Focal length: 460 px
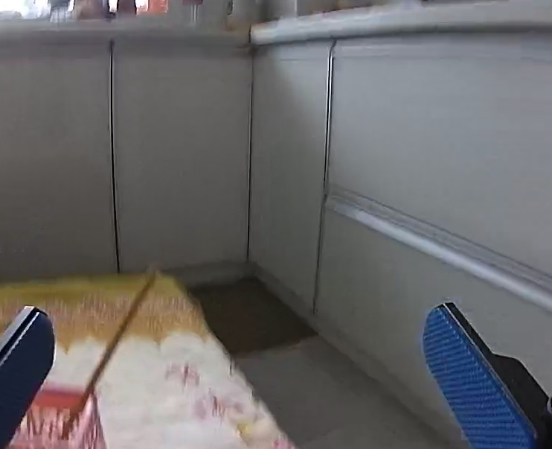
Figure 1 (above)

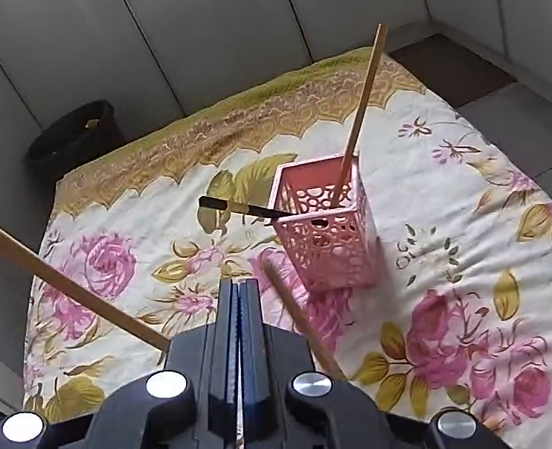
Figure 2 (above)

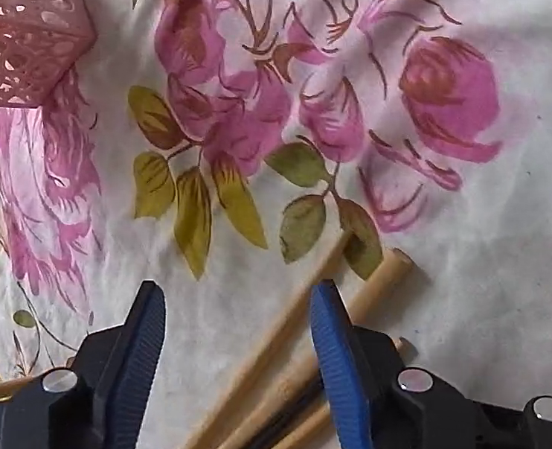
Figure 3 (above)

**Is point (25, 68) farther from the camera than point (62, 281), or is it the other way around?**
point (62, 281)

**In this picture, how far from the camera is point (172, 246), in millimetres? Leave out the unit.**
194

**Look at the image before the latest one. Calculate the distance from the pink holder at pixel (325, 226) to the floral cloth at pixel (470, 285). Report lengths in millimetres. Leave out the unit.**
138

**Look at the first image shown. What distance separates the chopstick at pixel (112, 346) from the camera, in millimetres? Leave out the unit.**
535

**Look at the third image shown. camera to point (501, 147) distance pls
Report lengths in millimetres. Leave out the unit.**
123

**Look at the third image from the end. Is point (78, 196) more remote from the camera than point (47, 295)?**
Yes

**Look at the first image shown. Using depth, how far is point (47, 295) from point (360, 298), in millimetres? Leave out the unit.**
611

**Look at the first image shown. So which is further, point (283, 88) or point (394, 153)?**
point (283, 88)

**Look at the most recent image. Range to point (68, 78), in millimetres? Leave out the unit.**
222

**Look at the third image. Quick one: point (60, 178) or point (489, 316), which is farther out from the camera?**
point (60, 178)

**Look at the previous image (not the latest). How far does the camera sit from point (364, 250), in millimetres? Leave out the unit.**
382

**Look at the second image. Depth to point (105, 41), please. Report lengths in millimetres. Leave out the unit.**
1086

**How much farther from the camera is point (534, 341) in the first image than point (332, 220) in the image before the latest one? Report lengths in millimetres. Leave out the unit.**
217

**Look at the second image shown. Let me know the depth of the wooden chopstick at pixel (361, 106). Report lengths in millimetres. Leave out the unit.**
368

